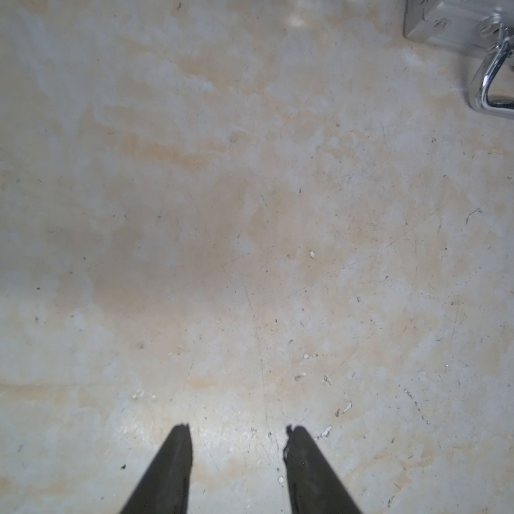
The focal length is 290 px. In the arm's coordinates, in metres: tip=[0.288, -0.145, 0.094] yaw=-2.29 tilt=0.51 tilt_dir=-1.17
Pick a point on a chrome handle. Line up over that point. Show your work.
Chrome handle: pixel (508, 108)
Where the gripper would land: (193, 349)
Gap right in the image ≈ 0.226 m
Gap up in the image ≈ 0.152 m
Image right, in the arm's axes = (cos(yaw), sin(yaw)) = (cos(-2.29), sin(-2.29)) = (-0.659, -0.752)
Image up, in the arm's axes = (-sin(yaw), cos(yaw)) = (0.752, -0.659)
Move = gap right * image right + gap up * image up = 0.226 * (-0.659, -0.752) + 0.152 * (0.752, -0.659) = (-0.035, -0.270) m
New position = tip + move = (0.288, -0.145) + (-0.035, -0.270) = (0.253, -0.415) m
Distance to move = sqrt((-0.035)^2 + (-0.270)^2) = 0.272 m
Lined up before the move (within 0.02 m)? 0.272 >= 0.02, so no
